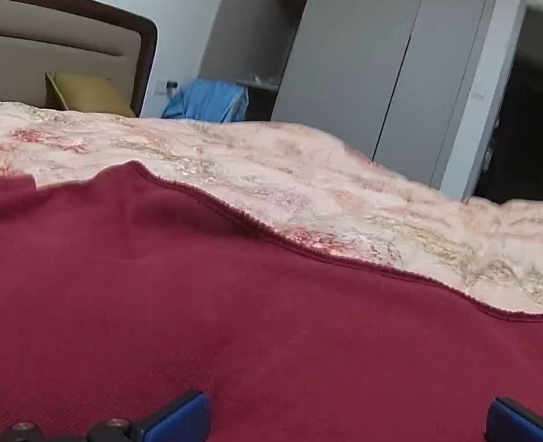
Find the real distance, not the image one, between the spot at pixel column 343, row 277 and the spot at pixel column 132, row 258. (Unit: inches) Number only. 5.1
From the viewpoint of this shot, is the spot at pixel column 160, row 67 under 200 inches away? yes
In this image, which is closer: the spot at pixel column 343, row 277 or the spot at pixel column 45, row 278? spot at pixel column 45, row 278
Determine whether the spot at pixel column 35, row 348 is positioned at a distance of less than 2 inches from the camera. no
